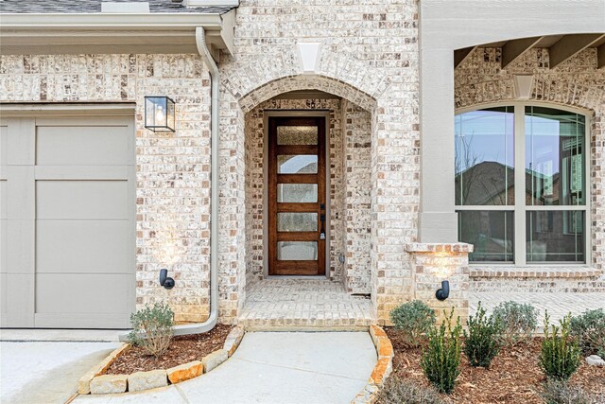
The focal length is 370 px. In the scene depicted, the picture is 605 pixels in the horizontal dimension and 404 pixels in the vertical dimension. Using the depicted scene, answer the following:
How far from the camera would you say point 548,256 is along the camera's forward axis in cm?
488

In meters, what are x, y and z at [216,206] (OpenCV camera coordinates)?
(-0.85, 0.05, 3.64)

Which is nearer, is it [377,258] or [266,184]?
[377,258]

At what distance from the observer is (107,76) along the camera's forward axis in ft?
11.9

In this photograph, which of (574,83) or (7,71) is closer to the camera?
(7,71)

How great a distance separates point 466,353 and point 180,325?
2516mm

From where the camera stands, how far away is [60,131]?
152 inches

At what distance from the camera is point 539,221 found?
487cm

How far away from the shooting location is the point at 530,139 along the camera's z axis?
4848 millimetres

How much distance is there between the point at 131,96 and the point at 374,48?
8.09 feet

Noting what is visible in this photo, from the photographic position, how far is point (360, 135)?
4.67 m

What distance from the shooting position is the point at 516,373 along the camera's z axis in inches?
109

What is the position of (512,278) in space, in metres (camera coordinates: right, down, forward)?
(2.68, 0.98, 4.70)

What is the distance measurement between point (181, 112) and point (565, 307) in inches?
181

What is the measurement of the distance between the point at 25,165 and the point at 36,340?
177cm

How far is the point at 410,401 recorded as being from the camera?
2.18 meters

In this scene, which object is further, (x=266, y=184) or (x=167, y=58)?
(x=266, y=184)

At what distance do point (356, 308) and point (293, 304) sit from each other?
0.70 m

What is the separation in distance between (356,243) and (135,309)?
2.64m

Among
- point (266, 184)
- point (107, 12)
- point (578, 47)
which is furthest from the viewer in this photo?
point (266, 184)

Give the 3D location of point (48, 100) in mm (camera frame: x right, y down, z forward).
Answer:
(-2517, -1003, 3656)

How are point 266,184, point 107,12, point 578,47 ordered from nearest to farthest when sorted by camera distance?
point 107,12 → point 578,47 → point 266,184

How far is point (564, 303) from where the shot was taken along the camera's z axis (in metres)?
4.22
